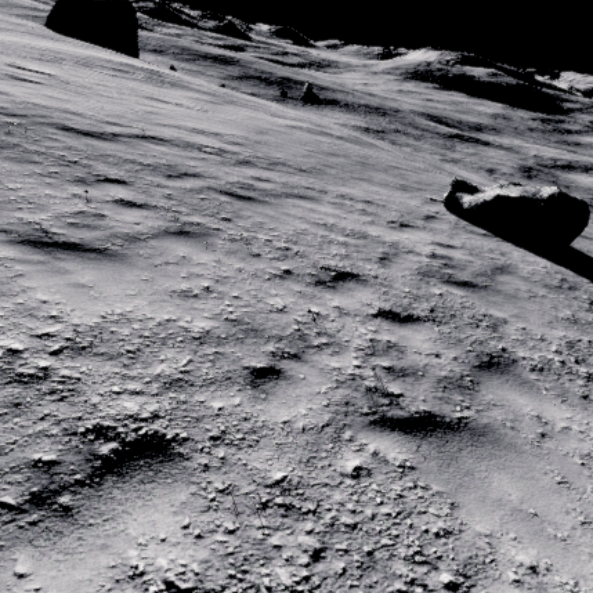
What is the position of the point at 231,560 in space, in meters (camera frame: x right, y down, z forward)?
(-0.33, 1.36, 2.12)

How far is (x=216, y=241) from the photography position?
6.07 meters

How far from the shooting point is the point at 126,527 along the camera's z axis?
6.91 feet

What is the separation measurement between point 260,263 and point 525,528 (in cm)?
400

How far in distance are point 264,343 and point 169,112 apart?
13.3 metres

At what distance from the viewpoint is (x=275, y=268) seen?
5.73 m

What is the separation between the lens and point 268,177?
1045cm

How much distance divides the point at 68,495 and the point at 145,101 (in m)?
16.8

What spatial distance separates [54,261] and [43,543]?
3.18 m

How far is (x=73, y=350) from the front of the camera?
3.24 m

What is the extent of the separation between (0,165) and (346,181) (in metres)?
8.28

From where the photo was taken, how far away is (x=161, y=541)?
210 centimetres

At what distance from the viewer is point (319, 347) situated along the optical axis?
429cm

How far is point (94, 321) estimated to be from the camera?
12.0ft

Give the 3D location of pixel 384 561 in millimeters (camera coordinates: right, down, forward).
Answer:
(495, 1490, 2371)

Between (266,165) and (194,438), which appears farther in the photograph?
(266,165)

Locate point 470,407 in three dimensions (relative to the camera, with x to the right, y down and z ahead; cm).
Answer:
(158, 102, 408)

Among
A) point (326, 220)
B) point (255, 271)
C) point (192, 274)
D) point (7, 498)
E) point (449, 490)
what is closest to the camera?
point (7, 498)

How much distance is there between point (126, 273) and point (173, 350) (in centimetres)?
144

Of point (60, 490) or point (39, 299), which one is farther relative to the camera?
point (39, 299)

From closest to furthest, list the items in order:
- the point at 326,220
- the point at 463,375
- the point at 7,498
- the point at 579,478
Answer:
the point at 7,498 < the point at 579,478 < the point at 463,375 < the point at 326,220

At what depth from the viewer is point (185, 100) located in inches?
786
